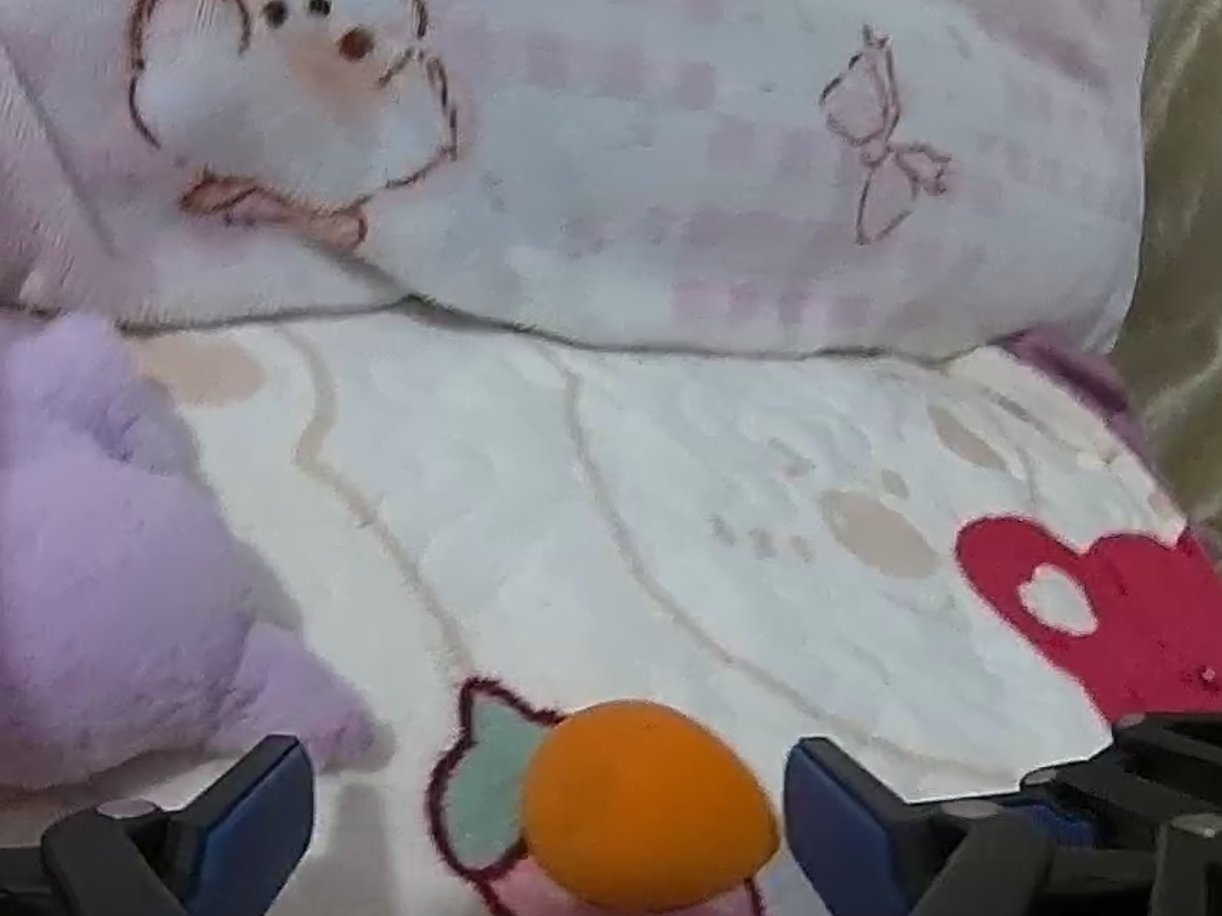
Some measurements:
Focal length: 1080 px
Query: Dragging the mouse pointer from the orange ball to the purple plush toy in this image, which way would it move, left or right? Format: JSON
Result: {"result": "left"}
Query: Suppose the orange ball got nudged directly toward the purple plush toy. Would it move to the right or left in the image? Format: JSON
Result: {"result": "left"}
